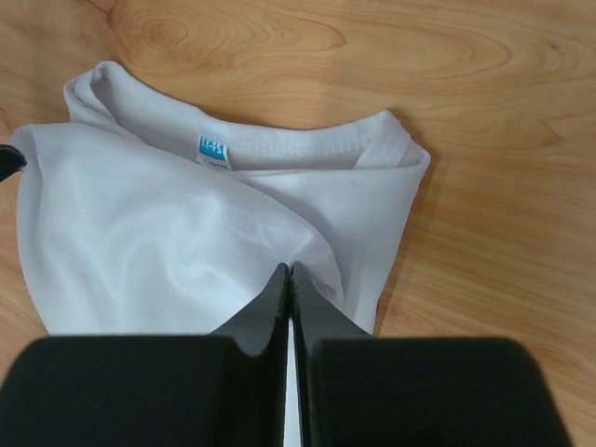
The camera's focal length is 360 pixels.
Check whether the point at (562, 120) lies at a greater depth than the point at (314, 160). Yes or no? No
How far from the camera would you say the point at (130, 124) is? Roughly 8.4 inches
closer to camera: the point at (40, 218) or the point at (308, 287)? The point at (308, 287)
What's the range from the camera to the point at (512, 65)? Roughly 4.9 inches
So how far away from us is the point at (78, 58) in this picture? Roughly 9.1 inches
Please compute the straight-line distance between the point at (130, 124) and the point at (78, 58). Roughly 2.6 inches
